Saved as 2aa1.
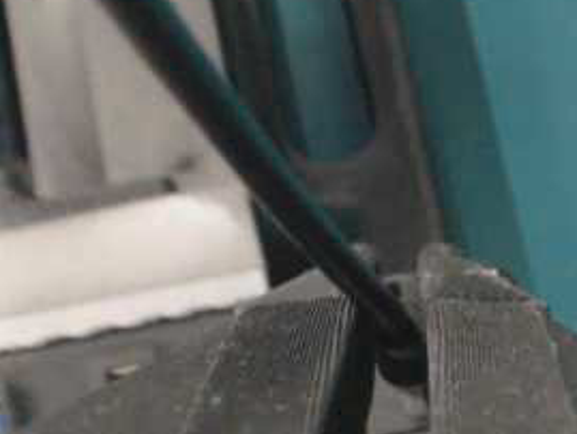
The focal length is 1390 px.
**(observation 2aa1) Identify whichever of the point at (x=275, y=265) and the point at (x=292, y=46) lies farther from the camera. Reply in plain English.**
The more distant is the point at (x=292, y=46).

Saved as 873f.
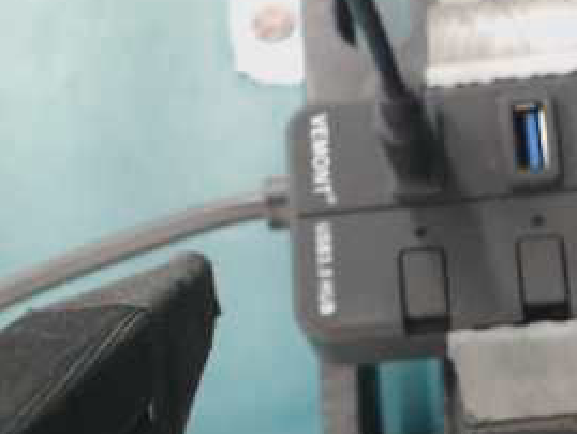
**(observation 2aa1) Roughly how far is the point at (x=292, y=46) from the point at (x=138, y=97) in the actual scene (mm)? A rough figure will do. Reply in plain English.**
43 millimetres

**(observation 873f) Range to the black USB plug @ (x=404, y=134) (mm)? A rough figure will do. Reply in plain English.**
228 millimetres, roughly.

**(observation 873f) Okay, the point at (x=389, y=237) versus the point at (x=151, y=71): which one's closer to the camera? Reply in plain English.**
The point at (x=389, y=237) is the nearer one.

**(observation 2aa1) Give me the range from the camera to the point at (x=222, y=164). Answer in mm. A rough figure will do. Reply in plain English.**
It's about 229 millimetres away.

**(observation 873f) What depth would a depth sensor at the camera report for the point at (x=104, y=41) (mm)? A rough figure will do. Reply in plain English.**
I'd estimate 333 millimetres.

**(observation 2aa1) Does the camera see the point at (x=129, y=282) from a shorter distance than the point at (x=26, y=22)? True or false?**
True

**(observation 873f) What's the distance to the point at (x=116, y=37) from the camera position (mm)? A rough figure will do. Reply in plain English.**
I'd estimate 333 millimetres.

